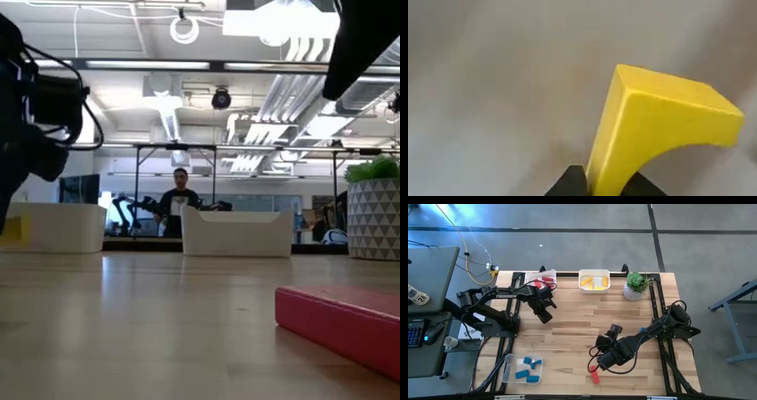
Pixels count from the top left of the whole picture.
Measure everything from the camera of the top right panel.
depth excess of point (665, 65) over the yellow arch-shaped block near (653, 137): 5.0 cm
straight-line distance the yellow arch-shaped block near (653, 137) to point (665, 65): 5.6 cm
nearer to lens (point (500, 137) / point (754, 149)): point (500, 137)
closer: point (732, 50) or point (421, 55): point (421, 55)
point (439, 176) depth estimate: 12.1 cm
